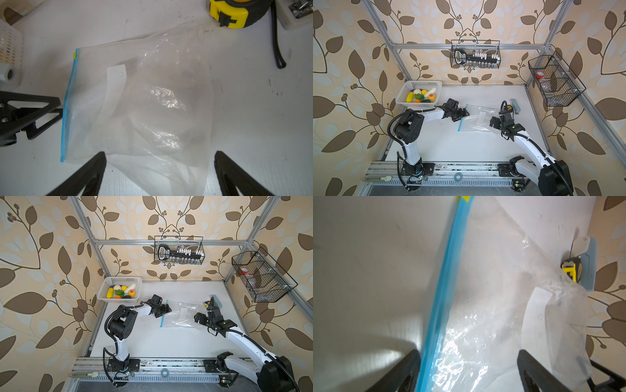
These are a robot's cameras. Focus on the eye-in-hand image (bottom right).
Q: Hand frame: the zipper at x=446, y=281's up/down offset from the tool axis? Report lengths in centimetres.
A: up 5
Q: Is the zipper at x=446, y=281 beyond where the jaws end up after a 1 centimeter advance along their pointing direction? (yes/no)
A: Yes
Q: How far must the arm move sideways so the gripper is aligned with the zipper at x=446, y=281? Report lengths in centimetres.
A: left 2
